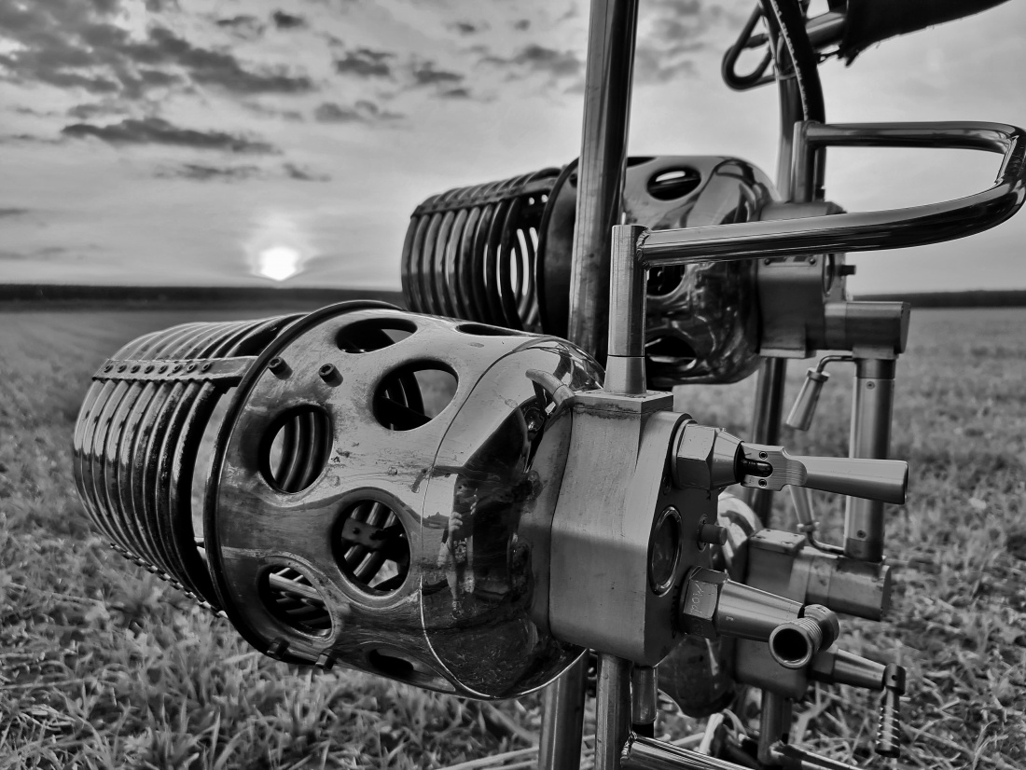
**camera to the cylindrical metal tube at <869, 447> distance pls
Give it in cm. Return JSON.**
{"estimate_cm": 97.1}

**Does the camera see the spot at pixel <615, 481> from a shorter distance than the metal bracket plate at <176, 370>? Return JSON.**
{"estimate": true}

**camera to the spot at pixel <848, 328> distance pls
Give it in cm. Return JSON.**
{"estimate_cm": 95.9}

